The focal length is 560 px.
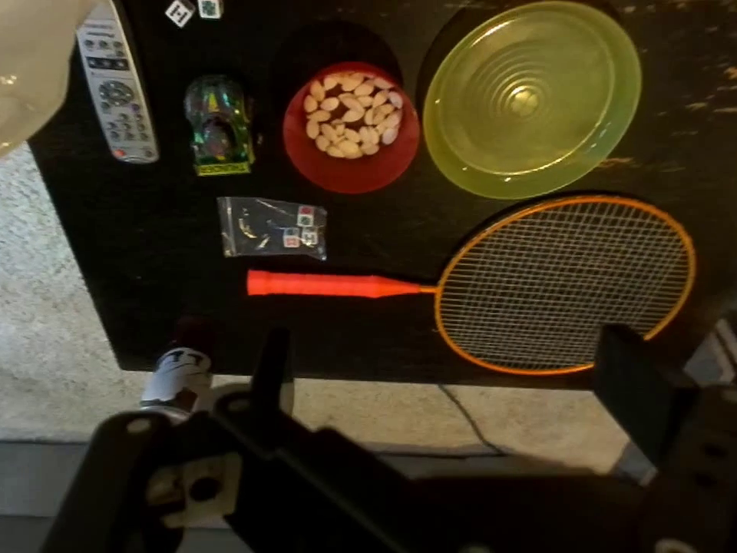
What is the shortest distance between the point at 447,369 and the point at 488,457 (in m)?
1.148

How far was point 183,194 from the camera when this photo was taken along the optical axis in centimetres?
59.7

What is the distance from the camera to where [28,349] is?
1.450 metres

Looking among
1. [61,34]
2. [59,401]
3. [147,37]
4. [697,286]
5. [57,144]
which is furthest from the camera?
[59,401]

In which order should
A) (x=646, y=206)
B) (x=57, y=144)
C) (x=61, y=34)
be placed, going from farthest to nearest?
(x=646, y=206) → (x=57, y=144) → (x=61, y=34)

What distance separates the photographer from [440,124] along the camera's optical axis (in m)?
0.535

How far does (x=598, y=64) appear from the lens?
1.624 feet

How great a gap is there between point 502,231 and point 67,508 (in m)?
0.583

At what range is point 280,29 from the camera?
0.473 metres

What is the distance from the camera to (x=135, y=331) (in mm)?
759

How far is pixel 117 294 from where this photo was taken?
71.1 cm

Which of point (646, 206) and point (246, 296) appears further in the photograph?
point (246, 296)

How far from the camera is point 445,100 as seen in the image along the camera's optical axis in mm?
518

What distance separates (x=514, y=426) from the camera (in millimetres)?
1677

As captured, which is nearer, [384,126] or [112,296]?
[384,126]

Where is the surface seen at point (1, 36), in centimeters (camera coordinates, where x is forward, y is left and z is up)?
(17.4, 11.7, 7.6)

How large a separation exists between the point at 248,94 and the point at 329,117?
3.05 inches

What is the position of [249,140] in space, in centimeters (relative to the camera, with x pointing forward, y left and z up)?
(52.0, 11.1, 12.6)

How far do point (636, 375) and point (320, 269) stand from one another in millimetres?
545

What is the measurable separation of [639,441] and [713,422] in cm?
3.6

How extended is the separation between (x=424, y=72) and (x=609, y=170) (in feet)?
0.705

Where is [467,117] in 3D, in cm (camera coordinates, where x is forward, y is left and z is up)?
(53.0, -9.2, 14.8)

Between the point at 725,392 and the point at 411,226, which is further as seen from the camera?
the point at 411,226
